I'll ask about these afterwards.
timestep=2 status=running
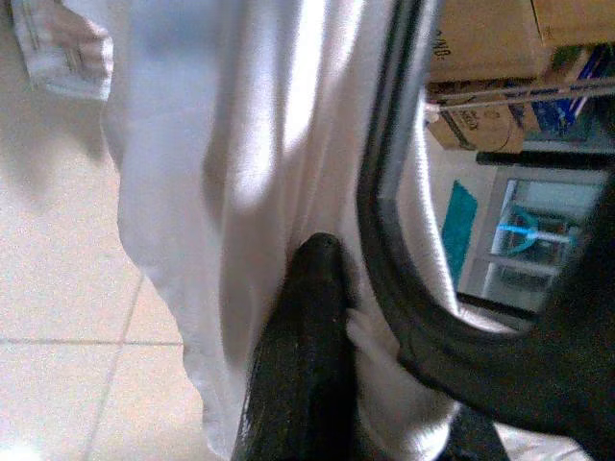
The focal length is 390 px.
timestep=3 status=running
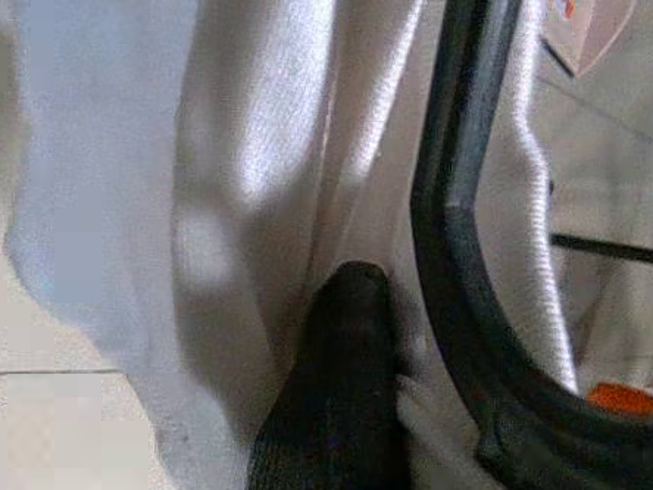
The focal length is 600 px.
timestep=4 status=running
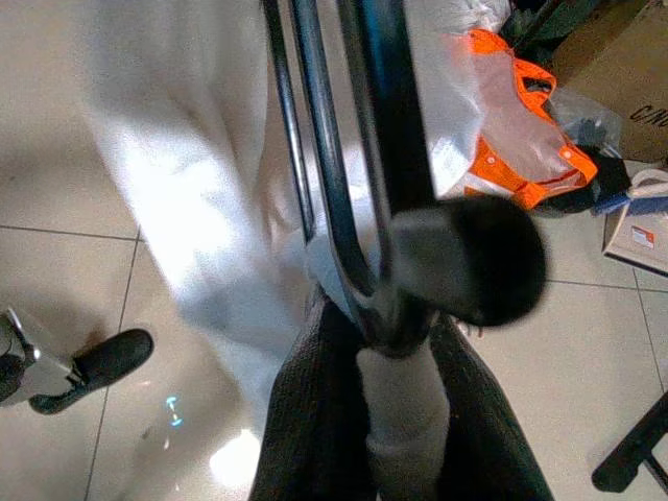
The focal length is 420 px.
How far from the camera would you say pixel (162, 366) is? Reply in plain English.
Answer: It's about 70.5 centimeters away.
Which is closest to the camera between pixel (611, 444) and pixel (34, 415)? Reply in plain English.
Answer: Closer: pixel (34, 415)
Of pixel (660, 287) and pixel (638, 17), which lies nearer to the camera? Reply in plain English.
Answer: It looks like pixel (638, 17) is nearer.
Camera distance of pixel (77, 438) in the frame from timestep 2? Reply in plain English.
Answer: The depth is 69.7 centimeters.
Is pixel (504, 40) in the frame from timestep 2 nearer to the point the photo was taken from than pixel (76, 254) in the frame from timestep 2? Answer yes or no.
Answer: no
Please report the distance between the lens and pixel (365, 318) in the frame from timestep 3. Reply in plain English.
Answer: The depth is 7.4 centimeters.
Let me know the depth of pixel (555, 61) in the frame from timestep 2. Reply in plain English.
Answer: I'd say 106.7 centimeters.
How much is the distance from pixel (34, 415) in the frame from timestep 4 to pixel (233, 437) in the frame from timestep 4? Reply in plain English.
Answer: My estimate is 30.3 centimeters.
